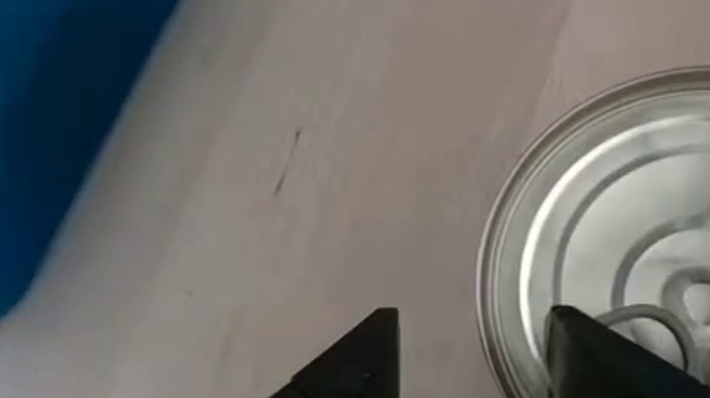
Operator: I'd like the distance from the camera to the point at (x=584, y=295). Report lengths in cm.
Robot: 12.4
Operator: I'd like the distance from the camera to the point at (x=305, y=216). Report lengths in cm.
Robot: 16.2
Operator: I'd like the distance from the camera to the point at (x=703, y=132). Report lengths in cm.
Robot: 12.0
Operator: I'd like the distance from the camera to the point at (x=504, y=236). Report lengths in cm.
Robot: 12.9
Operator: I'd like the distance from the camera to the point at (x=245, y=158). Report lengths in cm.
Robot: 17.1
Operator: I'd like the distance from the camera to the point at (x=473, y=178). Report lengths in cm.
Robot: 15.2
